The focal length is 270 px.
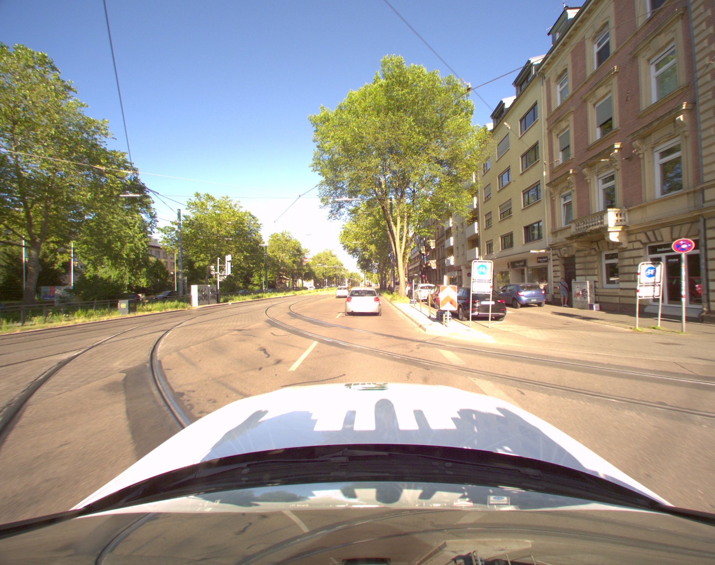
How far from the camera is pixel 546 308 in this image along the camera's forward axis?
50.1ft

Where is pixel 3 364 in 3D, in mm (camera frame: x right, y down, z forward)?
(-7281, 1666, 5434)

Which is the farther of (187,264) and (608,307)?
(187,264)

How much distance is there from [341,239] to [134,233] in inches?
1356

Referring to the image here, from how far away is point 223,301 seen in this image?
26070 mm

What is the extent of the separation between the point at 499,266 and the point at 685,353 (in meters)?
20.7

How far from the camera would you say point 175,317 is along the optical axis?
43.7 feet

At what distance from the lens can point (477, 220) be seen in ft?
108

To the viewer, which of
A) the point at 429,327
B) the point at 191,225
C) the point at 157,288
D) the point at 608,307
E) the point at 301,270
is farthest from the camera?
the point at 301,270

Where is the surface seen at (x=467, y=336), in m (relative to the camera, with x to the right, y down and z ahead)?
(2.87, 1.50, 7.30)

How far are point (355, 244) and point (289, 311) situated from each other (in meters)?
35.9

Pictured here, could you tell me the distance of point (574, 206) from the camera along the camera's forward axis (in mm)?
15434

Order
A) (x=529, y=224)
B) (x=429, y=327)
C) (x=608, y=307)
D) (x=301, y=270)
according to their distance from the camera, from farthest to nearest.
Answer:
(x=301, y=270) → (x=529, y=224) → (x=608, y=307) → (x=429, y=327)

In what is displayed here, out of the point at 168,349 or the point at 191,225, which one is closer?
the point at 168,349

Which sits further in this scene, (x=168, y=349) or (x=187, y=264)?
(x=187, y=264)

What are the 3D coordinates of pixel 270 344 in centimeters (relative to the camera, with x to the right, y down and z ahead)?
(-229, 157, 666)

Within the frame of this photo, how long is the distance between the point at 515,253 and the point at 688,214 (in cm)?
986

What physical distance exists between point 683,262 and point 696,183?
111 inches

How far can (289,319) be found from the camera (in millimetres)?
11538

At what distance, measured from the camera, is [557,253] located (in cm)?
1686

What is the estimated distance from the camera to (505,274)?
84.5ft

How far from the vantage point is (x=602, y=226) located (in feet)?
41.5

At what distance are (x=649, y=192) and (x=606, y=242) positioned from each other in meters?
2.72
